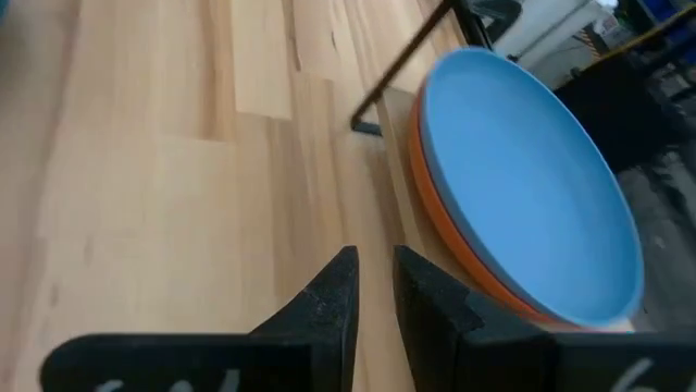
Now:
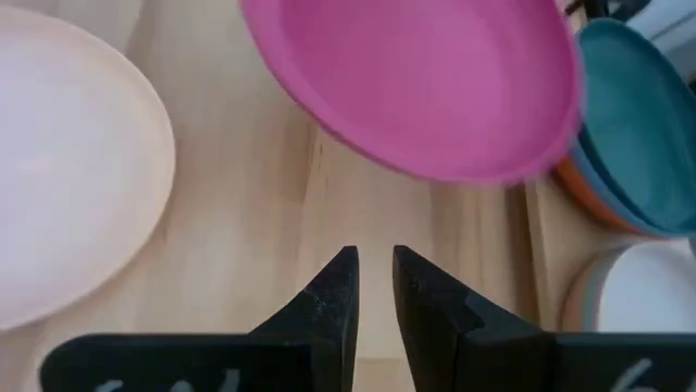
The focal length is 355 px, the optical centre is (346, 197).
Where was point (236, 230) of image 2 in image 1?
out of view
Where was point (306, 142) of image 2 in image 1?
[27, 285]
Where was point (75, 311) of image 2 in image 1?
out of view
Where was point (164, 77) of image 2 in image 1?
out of view
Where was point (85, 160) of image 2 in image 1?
out of view
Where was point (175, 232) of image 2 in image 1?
out of view
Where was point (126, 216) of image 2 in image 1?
out of view
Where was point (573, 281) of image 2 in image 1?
out of view
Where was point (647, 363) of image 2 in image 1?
on the gripper
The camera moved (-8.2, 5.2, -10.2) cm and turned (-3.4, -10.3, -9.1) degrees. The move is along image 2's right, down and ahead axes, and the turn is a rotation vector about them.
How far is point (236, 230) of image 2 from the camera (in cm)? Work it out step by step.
In image 1: out of view, so can't triangulate
Depth ≈ 24.4 cm
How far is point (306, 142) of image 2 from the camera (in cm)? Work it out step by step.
In image 1: (27, 285)
Lens distortion: small
Without the rotation = (27, 285) rotated by (3.4, 10.3, 9.1) degrees = (122, 214)
Shift in x = 122 - 306 = -184 px
Pixels from centre = 122 - 346 = -224 px
Depth = (focal length * move right - pixels from centre * move ahead) / shift = (355 * (-8.2) - (-224) * (-10.2)) / (-184) = (-2911 - 2284.8) / (-184) = -5195.8 / (-184) = 28.2 cm
